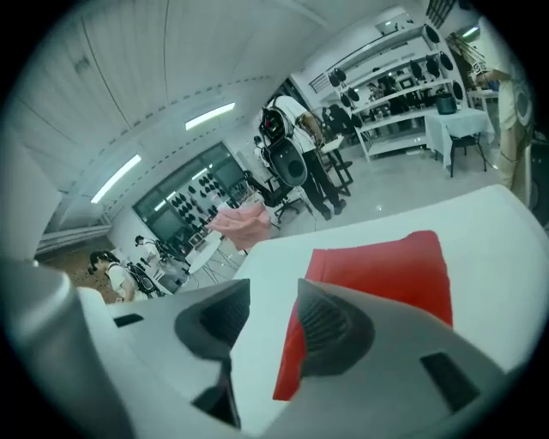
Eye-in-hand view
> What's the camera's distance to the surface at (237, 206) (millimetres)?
About 4308 millimetres
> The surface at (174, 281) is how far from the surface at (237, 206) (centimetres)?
About 301.7 centimetres
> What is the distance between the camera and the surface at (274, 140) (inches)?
About 46.8 inches
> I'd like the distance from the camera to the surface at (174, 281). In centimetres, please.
About 287.2 centimetres
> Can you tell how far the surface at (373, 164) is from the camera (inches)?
About 78.0 inches
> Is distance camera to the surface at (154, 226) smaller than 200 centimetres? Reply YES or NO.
NO
